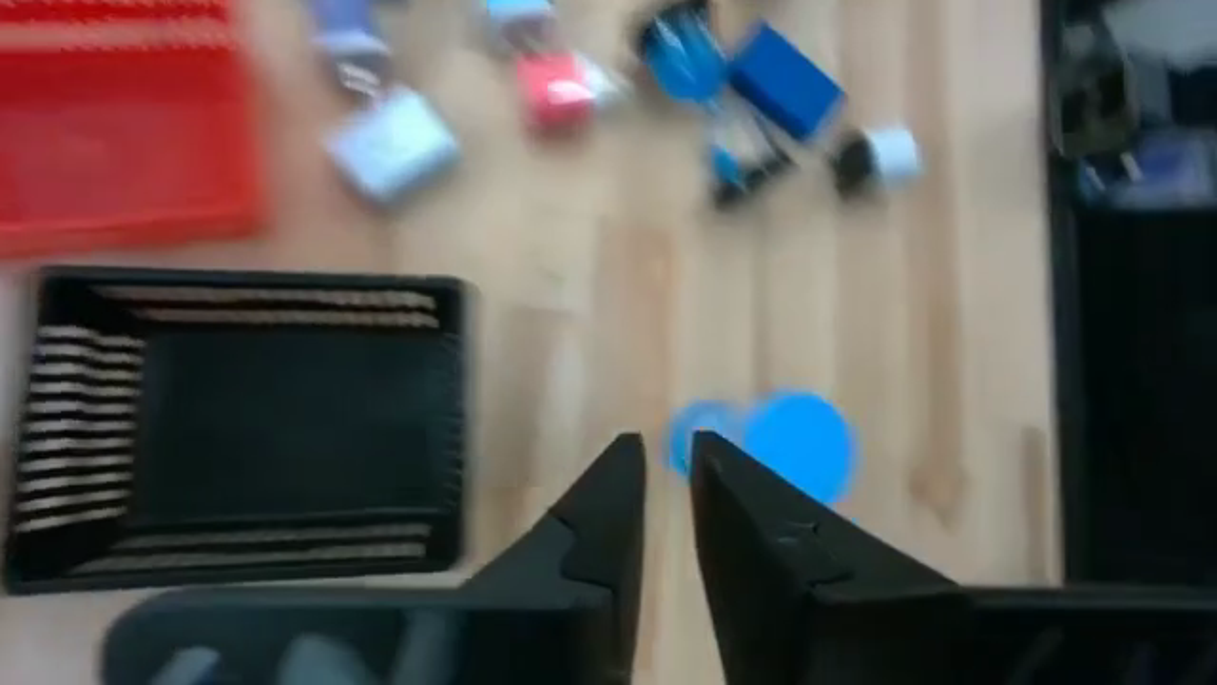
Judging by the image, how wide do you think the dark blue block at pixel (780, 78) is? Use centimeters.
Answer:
4.0 cm
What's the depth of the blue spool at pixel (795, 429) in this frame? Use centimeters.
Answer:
21.8 cm
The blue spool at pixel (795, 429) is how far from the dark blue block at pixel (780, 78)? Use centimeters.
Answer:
20.7 cm
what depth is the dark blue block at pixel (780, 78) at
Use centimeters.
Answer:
32.9 cm
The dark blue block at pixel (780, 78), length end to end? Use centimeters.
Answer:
6.0 cm
